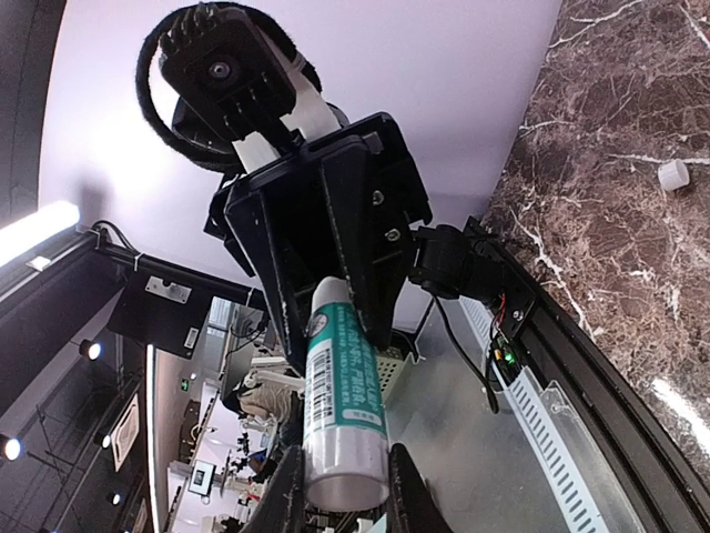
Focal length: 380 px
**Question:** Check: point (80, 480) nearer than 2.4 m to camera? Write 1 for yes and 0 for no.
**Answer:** 0

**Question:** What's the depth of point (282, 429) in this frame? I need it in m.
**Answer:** 3.249 m

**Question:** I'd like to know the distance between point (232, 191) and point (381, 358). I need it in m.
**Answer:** 0.678 m

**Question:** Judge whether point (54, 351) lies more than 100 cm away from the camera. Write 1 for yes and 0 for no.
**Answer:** 1

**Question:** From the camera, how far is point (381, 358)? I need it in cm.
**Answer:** 79.7 cm

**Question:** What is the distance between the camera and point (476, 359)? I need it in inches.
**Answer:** 20.8 in

